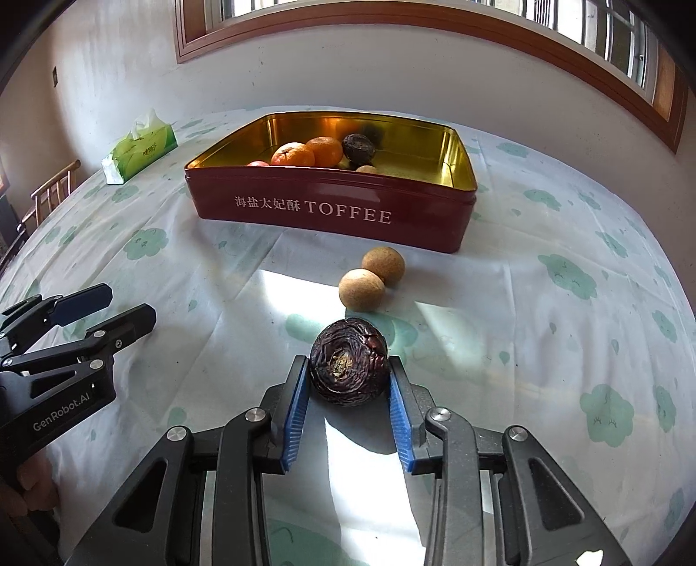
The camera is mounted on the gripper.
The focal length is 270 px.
From the lens, the wrinkly dark fruit at column 349, row 368 is about 11 cm away.
The image puts the red toffee tin at column 331, row 213 at a depth of 18 cm.
The distance between the lens and pixel column 456, row 288 is 16 cm.
Pixel column 488, row 179 appears at a camera distance of 27 cm.
Pixel column 339, row 464 has a depth from the camera of 10 cm.
Measured from the camera, pixel column 189, row 163 is 19 cm away.
Between pixel column 494, row 112 and pixel column 390, row 283, the greater distance from the camera belongs to pixel column 494, row 112.
